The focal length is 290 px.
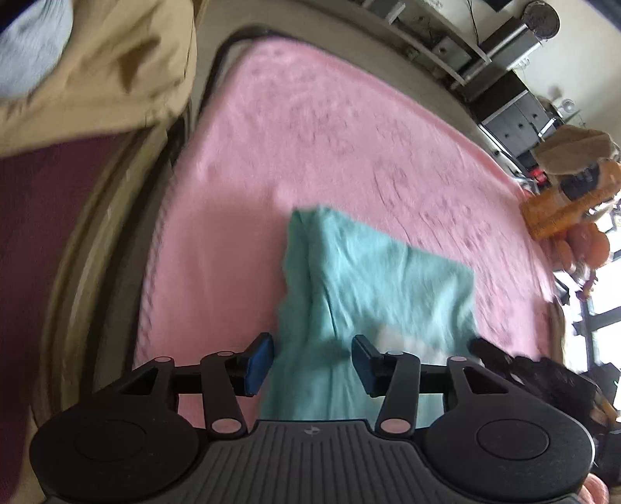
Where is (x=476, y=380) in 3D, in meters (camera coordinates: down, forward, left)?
(0.035, 0.080, -0.054)

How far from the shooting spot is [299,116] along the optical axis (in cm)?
24.8

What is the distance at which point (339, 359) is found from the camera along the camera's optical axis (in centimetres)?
16.3

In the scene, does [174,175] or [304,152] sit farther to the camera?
[304,152]

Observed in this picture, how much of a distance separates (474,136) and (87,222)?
2.204 m

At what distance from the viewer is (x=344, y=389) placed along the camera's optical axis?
0.535 feet

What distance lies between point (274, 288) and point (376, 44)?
2097 mm

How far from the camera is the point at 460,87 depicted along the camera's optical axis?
5.700 ft

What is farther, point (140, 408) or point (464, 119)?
point (464, 119)

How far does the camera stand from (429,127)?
15.07 inches

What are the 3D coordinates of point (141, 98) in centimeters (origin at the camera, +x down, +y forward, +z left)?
(-10.2, 12.3, 9.9)

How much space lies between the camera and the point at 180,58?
12.4cm

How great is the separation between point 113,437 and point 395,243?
0.213 meters

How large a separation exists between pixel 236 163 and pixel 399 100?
0.308 metres

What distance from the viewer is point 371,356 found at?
0.112 meters

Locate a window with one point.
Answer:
(605,287)

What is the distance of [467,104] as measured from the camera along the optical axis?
1.850 metres

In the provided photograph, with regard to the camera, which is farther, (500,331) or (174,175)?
(500,331)
